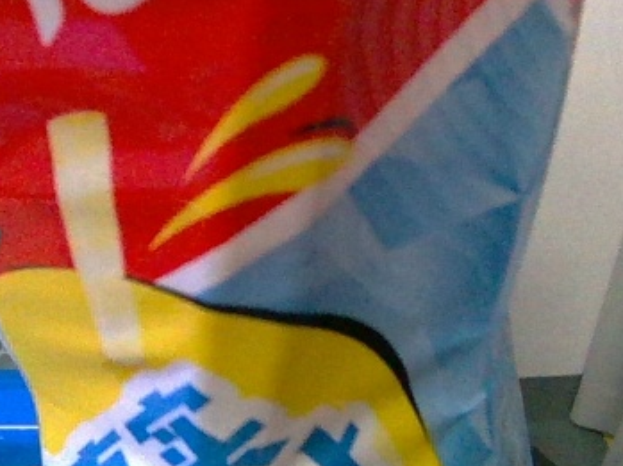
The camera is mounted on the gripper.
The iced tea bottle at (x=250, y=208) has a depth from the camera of 2.2 inches.
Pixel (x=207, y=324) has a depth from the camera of 2.3 inches.
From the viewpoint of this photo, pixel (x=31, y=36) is 2.1 inches away.
